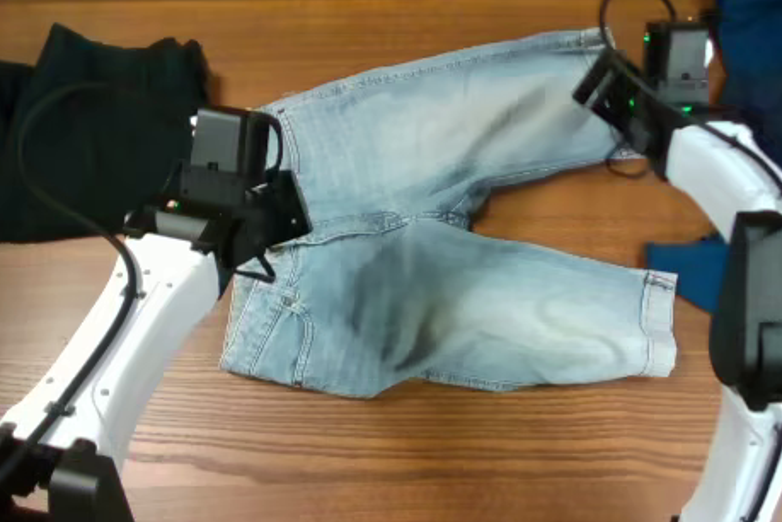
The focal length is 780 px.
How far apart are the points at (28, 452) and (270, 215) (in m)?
0.33
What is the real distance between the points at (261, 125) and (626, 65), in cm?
44.1
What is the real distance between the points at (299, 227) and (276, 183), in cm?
4.6
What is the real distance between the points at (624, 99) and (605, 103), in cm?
2.0
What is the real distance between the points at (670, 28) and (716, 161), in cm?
17.6
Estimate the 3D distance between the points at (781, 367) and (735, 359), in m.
0.03
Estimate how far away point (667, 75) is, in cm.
74.9
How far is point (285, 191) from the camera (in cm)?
73.7
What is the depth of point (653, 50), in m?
0.77
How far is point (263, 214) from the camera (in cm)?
69.0
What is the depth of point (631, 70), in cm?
86.2
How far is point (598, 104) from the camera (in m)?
0.88
